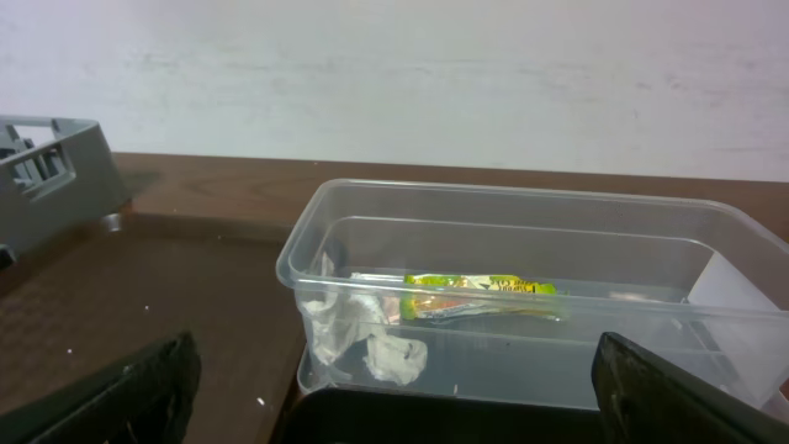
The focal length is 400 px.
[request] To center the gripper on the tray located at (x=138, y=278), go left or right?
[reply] left
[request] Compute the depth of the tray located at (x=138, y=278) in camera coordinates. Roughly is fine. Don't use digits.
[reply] thirty-seven centimetres
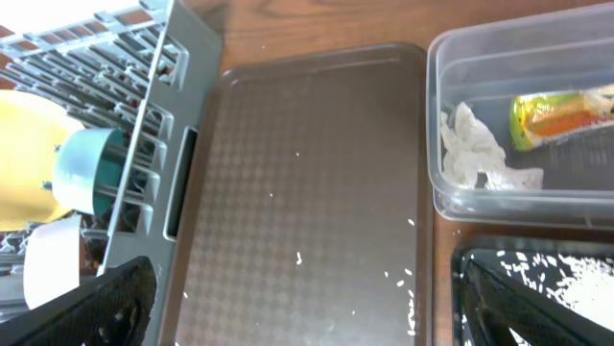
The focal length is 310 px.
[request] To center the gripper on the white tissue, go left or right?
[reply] right
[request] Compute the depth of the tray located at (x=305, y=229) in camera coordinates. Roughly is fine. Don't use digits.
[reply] thirty-five centimetres
